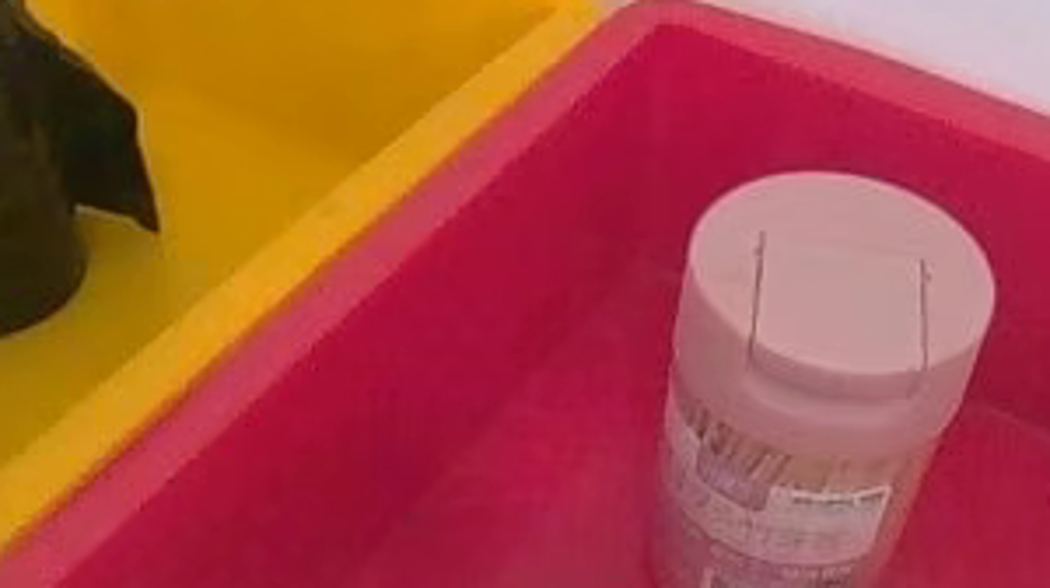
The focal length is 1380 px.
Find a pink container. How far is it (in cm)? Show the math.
Position in the image: (838, 299)
Opposite edges: (674, 371), (930, 456)
Size in the image = √((930 - 674)² + (456 - 371)²) = 270 px
Physical size ≈ 4.4 cm
Distance = focal length × physical size / size in the image = 1380 × 4.4 / 270 = 22.5 cm
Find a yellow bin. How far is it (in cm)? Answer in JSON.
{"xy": [309, 43], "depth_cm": 34.6}
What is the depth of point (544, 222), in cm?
28.3
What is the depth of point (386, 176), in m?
0.255
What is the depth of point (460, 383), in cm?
27.9
